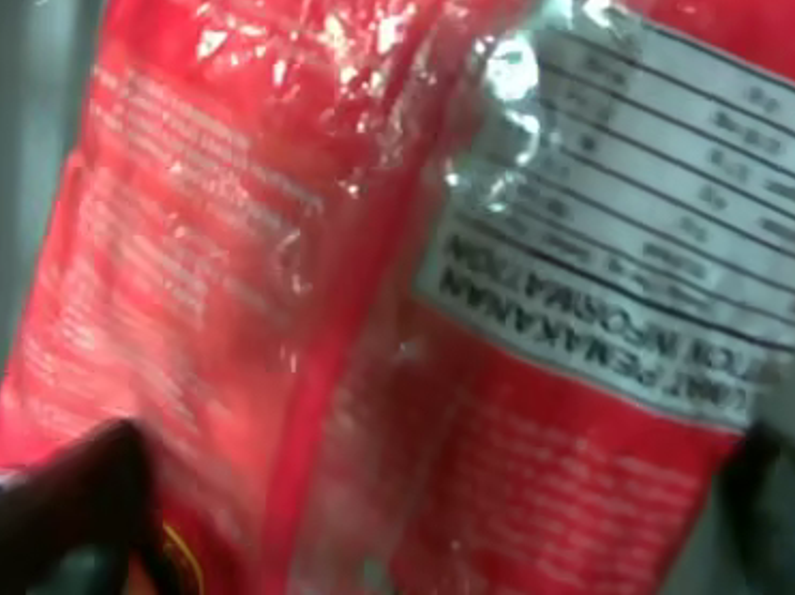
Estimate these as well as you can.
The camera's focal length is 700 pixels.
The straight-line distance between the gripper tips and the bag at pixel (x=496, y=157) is 2in.
